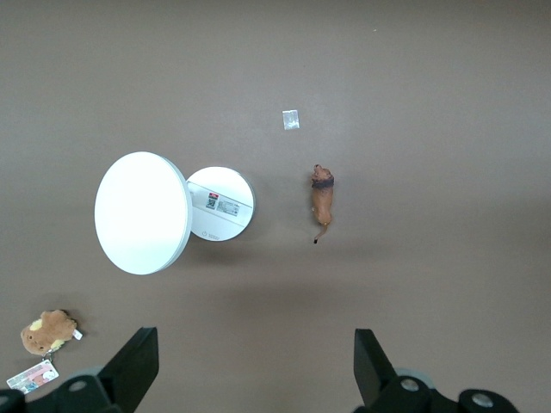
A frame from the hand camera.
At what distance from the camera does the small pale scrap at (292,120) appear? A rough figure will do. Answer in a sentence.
Relative to the camera, the small pale scrap at (292,120) sits at a depth of 54cm.

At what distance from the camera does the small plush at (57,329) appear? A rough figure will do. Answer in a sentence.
Relative to the camera, the small plush at (57,329) sits at a depth of 55cm.

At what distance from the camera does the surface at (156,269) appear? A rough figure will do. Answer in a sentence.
Relative to the camera, the surface at (156,269) sits at a depth of 31cm.

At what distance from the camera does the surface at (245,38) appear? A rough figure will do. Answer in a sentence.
Relative to the camera, the surface at (245,38) sits at a depth of 53cm.

